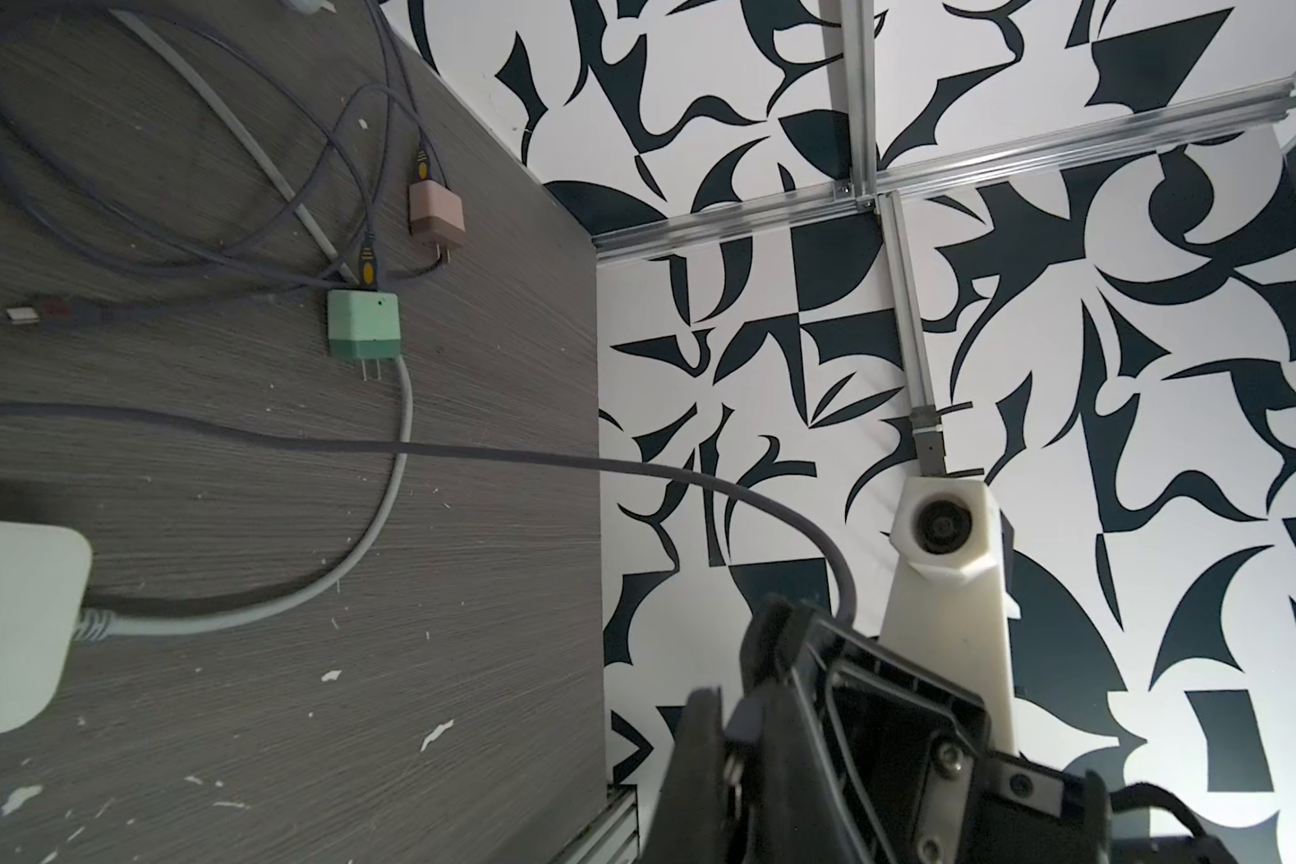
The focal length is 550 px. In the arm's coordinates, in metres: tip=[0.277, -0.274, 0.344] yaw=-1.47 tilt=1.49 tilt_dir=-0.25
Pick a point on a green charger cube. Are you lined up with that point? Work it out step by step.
Green charger cube: pixel (362, 327)
Spot straight below the gripper: left of the picture
Offset right in the picture ≈ 0.073 m
Offset up in the picture ≈ 0.276 m
Picture right, in the arm's axes = (cos(yaw), sin(yaw)) = (cos(-1.47), sin(-1.47)) = (0.101, -0.995)
Picture up, in the arm's axes = (-sin(yaw), cos(yaw)) = (0.995, 0.101)
Move = offset right * picture right + offset up * picture up = 0.073 * (0.101, -0.995) + 0.276 * (0.995, 0.101) = (0.282, -0.045) m
Target = tip + move = (0.277, -0.274) + (0.282, -0.045) = (0.559, -0.319) m
Distance to move = sqrt(0.282^2 + (-0.045)^2) = 0.286 m
Lined up (within 0.02 m)? 0.286 >= 0.02, so no
